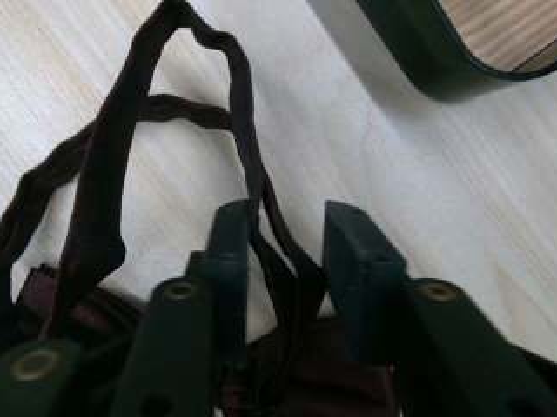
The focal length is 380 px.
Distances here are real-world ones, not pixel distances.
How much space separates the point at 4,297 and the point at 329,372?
92mm

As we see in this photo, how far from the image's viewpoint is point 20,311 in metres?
0.094

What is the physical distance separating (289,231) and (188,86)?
0.057 metres

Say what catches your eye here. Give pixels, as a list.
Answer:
- looped strap (101, 200)

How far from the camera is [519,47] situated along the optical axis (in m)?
0.121

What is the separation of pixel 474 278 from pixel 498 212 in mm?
24

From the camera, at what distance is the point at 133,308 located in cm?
10.4

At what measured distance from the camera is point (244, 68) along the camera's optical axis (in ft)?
0.383

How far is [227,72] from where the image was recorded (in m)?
0.120

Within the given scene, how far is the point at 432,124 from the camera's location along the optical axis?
127 mm

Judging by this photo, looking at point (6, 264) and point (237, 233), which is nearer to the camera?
point (237, 233)

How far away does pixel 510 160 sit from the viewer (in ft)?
0.427

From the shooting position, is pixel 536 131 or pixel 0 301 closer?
pixel 0 301

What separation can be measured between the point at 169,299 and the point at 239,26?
0.301ft

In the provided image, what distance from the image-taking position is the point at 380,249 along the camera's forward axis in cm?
7.8

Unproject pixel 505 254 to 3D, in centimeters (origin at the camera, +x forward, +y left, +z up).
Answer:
(13.2, -7.6, -1.6)

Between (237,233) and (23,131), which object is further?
(23,131)

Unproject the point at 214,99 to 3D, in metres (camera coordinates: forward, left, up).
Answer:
(0.120, 0.020, 0.035)
